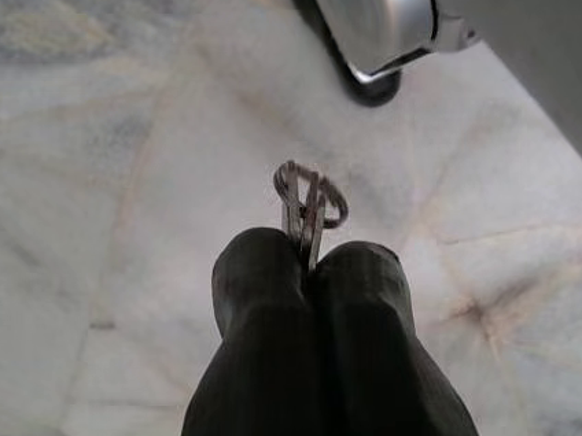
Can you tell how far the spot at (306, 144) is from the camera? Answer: About 604 mm
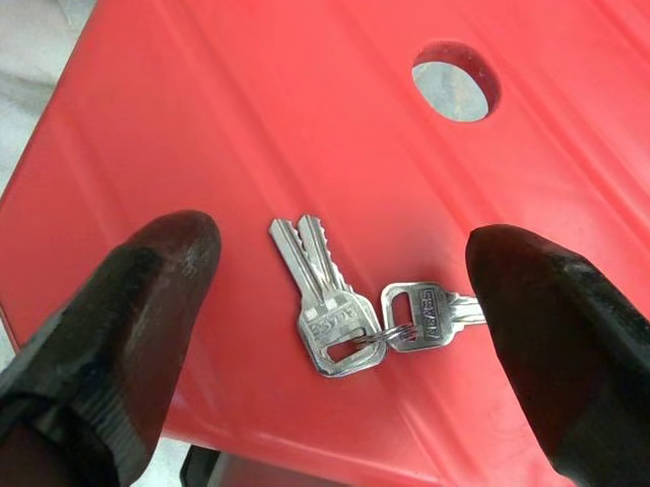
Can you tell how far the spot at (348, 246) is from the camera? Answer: About 114 mm
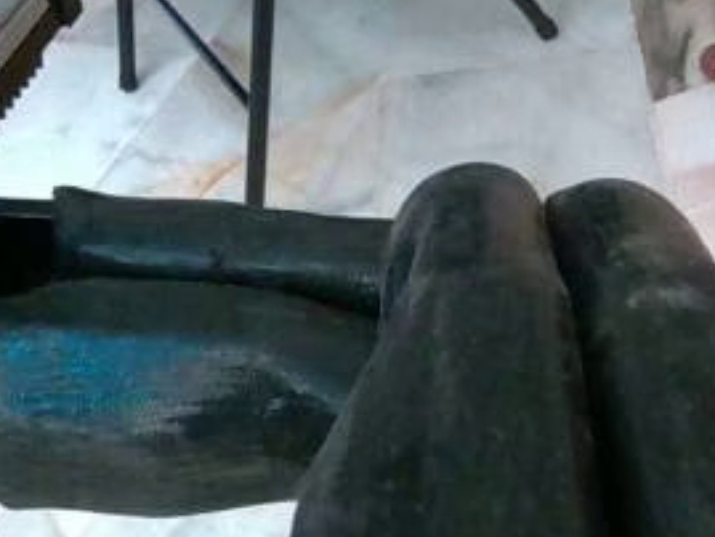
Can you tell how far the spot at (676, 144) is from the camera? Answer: About 1063 mm
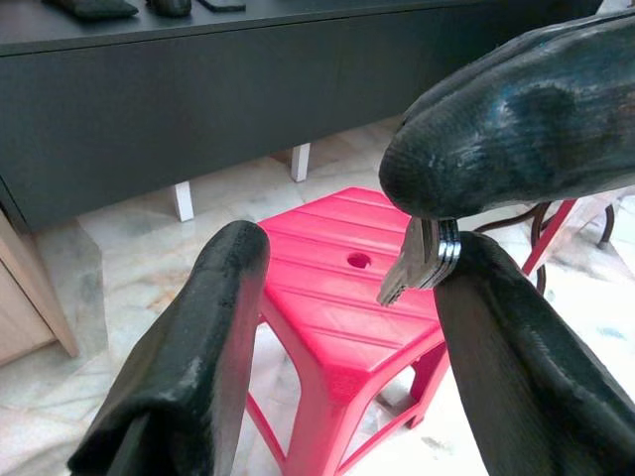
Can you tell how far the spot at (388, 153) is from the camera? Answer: About 70 mm
